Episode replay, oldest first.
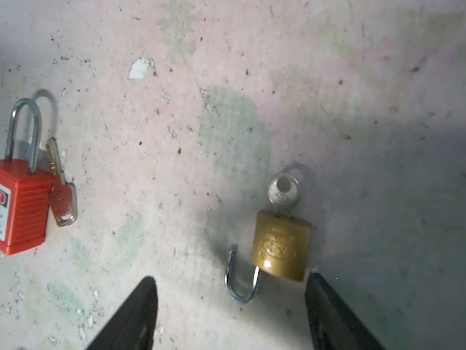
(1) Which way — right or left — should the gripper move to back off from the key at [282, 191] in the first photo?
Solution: left
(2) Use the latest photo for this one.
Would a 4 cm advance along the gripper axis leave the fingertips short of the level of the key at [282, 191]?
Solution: No
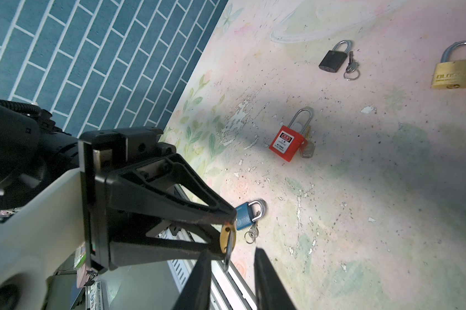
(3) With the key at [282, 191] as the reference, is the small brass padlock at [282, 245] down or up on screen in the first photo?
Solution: down
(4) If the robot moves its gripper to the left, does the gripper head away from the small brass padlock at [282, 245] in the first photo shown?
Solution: Yes
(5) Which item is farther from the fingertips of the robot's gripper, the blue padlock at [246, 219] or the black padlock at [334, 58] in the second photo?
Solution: black padlock
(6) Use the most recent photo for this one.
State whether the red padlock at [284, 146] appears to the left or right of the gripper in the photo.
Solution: right
